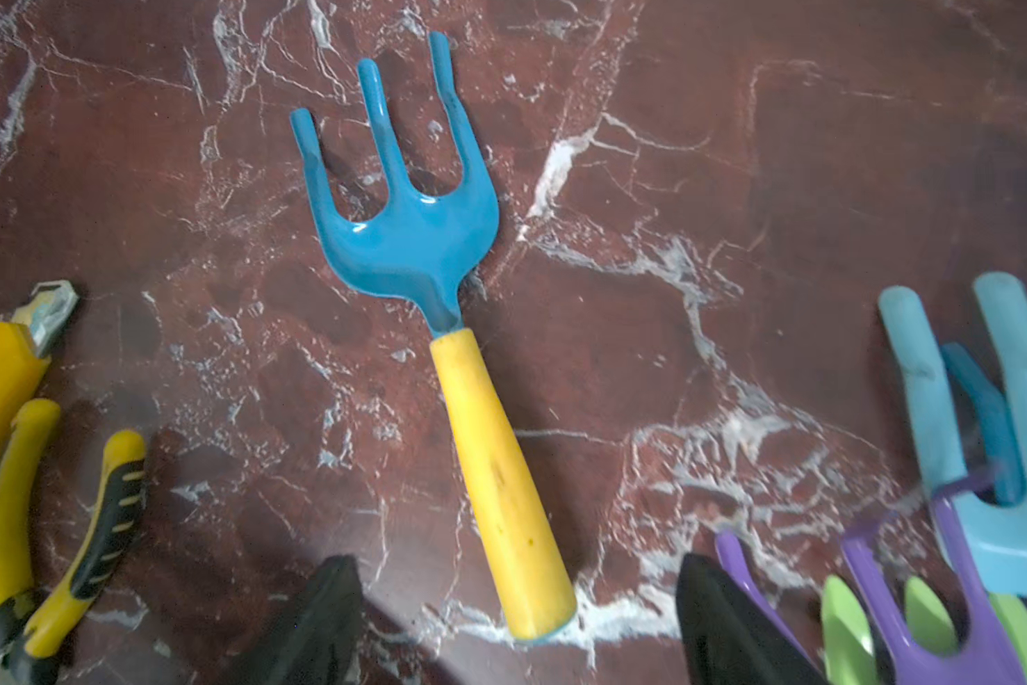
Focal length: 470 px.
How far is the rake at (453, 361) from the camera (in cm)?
17.5
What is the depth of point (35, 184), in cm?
22.2
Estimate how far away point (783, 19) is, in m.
0.20
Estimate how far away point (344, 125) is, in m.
0.21
